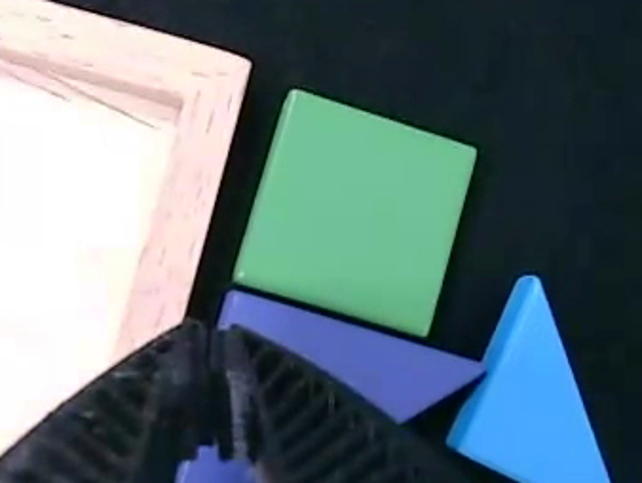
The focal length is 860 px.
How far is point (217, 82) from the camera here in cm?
14.7

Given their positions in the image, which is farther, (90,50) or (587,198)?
(587,198)

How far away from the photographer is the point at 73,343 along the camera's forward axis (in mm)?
146

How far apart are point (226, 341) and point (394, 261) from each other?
0.04 m

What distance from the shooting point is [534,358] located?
15.5 centimetres

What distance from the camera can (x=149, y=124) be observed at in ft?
0.49

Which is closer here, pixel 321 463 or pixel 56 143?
pixel 321 463

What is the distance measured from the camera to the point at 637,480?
166 millimetres

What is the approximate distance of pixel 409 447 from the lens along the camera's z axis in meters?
0.10

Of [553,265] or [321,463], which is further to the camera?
[553,265]

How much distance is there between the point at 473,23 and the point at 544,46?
0.048ft

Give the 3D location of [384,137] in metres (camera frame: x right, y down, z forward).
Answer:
(0.011, -0.018, 0.152)

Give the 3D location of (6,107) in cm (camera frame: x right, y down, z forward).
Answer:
(-5.4, -2.3, 14.7)

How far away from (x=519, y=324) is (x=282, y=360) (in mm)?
52

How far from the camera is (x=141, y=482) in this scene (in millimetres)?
96

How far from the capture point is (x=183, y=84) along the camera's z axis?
14.7 centimetres

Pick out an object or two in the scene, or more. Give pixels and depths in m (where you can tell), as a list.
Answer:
- light blue triangle (532, 407): 0.154 m
- green square (358, 212): 0.151 m
- dark blue triangle (348, 367)
